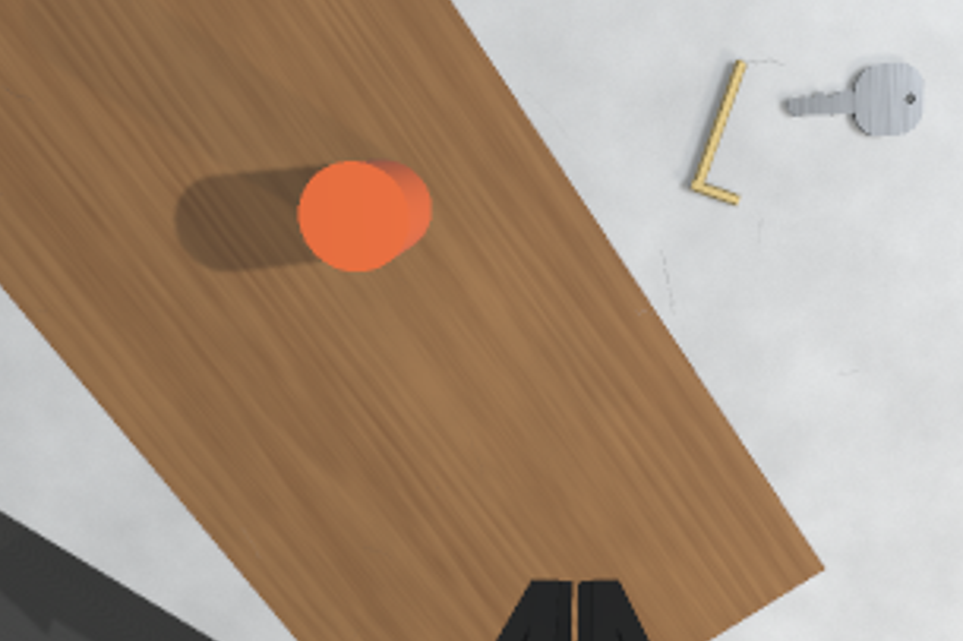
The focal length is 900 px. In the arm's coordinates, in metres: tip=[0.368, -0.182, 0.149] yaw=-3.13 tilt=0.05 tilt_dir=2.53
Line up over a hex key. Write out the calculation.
Hex key: pixel (715, 140)
Going straight down, the gripper lands at: (562, 309)
Gap right in the image ≈ 0.059 m
Gap up in the image ≈ 0.067 m
Image right, in the arm's axes = (cos(yaw), sin(yaw)) = (cos(-3.13), sin(-3.13)) = (-1.000, -0.012)
Image up, in the arm's axes = (-sin(yaw), cos(yaw)) = (0.012, -1.000)
Move = gap right × image right + gap up × image up = 0.059 × (-1.000, -0.012) + 0.067 × (0.012, -1.000) = (-0.058, -0.068) m
Goal = tip + move = (0.368, -0.182) + (-0.058, -0.068) = (0.310, -0.250) m
Distance to move = √((-0.058)² + (-0.068)²) = 0.089 m
Already lined up (within 0.02 m)? 0.089 ≥ 0.02, so no
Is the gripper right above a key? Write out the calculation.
Key: pixel (873, 99)
Going straight down, the gripper lands at: (562, 309)
Gap right in the image ≈ 0.120 m
Gap up in the image ≈ 0.085 m
Image right, in the arm's axes = (cos(yaw), sin(yaw)) = (cos(-3.13), sin(-3.13)) = (-1.000, -0.012)
Image up, in the arm's axes = (-sin(yaw), cos(yaw)) = (0.012, -1.000)
Move = gap right × image right + gap up × image up = 0.120 × (-1.000, -0.012) + 0.085 × (0.012, -1.000) = (-0.119, -0.086) m
Goal = tip + move = (0.368, -0.182) + (-0.119, -0.086) = (0.249, -0.268) m
Distance to move = √((-0.119)² + (-0.086)²) = 0.147 m
Lined up (within 0.02 m)? 0.147 ≥ 0.02, so no
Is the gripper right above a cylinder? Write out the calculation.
Cylinder: pixel (364, 213)
Going straight down, the gripper lands at: (562, 309)
Gap right in the image ≈ -0.068 m
Gap up in the image ≈ 0.042 m
Image right, in the arm's axes = (cos(yaw), sin(yaw)) = (cos(-3.13), sin(-3.13)) = (-1.000, -0.012)
Image up, in the arm's axes = (-sin(yaw), cos(yaw)) = (0.012, -1.000)
Move = gap right × image right + gap up × image up = -0.068 × (-1.000, -0.012) + 0.042 × (0.012, -1.000) = (0.069, -0.041) m
Goal = tip + move = (0.368, -0.182) + (0.069, -0.041) = (0.437, -0.223) m
Distance to move = √(0.069² + (-0.041)²) = 0.080 m
Lined up (within 0.02 m)? 0.080 ≥ 0.02, so no
